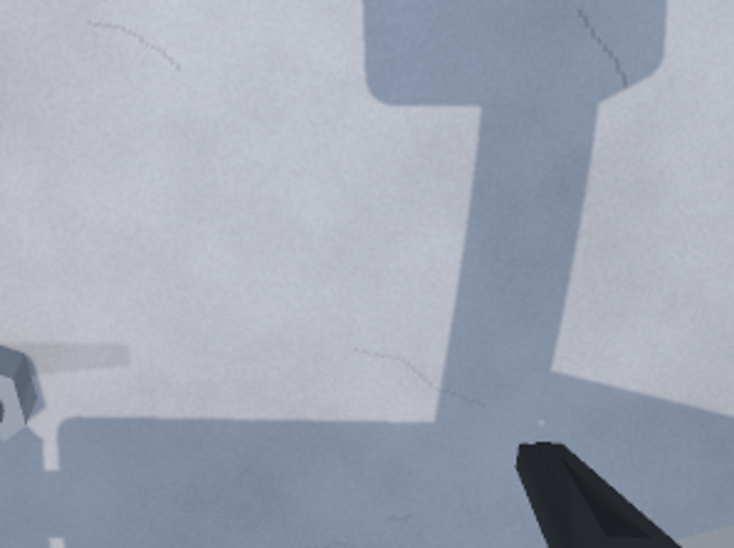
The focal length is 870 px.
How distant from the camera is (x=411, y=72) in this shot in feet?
0.449

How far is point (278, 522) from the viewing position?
0.564 ft

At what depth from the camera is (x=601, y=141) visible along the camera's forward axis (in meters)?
0.146

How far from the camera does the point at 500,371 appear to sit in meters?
0.163

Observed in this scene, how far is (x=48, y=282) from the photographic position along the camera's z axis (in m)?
0.145
